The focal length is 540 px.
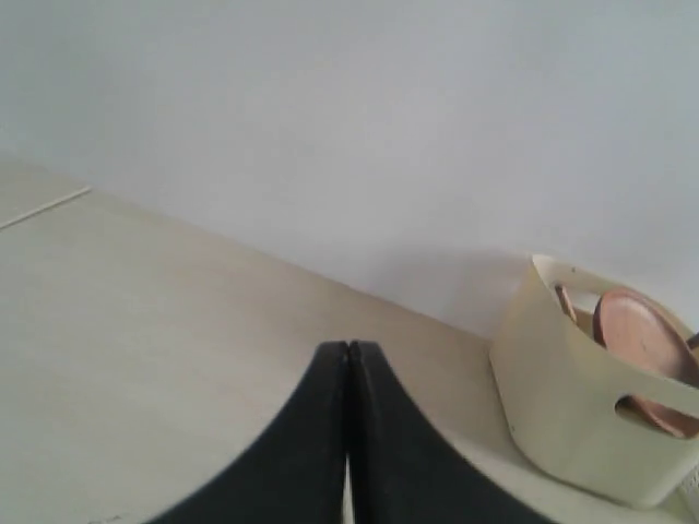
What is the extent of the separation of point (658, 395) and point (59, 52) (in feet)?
2.421

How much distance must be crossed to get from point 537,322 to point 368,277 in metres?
0.232

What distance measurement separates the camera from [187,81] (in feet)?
2.143

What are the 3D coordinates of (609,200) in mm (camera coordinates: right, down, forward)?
(311, -44, 641)

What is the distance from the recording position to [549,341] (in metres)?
0.526

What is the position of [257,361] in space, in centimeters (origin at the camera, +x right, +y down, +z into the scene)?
(-8.6, 11.9, 51.5)

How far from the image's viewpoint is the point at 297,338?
57.3cm

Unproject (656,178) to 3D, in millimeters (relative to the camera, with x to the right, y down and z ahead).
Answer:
(357, -68, 625)

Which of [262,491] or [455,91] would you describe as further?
[455,91]

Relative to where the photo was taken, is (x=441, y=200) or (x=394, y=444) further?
(x=441, y=200)

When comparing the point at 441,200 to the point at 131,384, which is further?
the point at 441,200

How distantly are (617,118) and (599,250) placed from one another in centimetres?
16.1

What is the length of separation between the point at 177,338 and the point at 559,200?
1.508 ft

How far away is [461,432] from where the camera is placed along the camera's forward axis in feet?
1.732

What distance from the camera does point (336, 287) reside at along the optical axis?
71.3 centimetres

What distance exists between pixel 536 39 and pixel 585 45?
0.170ft

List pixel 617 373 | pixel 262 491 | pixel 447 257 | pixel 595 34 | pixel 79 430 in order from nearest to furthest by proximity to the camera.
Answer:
pixel 262 491
pixel 79 430
pixel 617 373
pixel 595 34
pixel 447 257

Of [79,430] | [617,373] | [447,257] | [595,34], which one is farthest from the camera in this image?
[447,257]

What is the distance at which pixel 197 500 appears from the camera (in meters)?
0.062

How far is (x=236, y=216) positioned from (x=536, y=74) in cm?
40.3

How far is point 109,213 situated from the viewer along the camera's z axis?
681 mm

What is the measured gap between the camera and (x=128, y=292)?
54.5cm

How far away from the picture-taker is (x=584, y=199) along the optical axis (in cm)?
64.5
